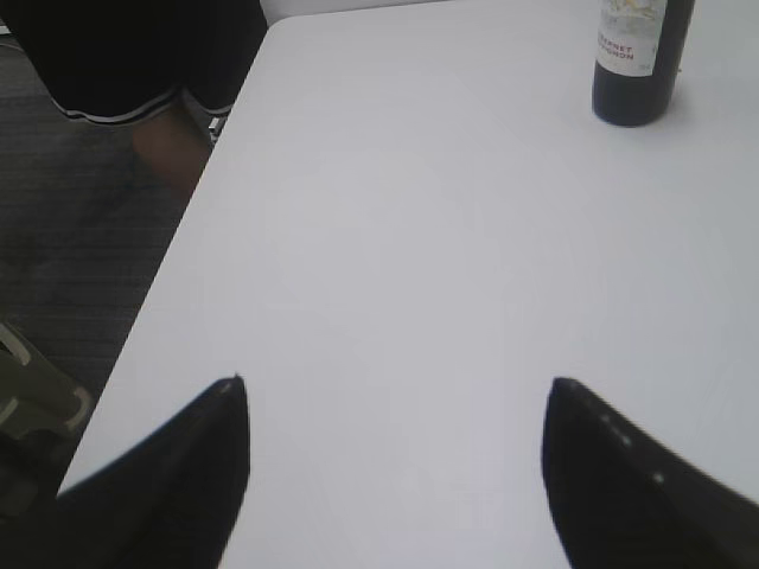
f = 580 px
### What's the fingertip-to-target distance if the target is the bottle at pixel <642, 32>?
It's 13 inches.

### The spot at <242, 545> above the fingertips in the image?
No.

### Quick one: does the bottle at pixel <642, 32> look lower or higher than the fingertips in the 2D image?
The bottle at pixel <642, 32> is higher in the 2D image.

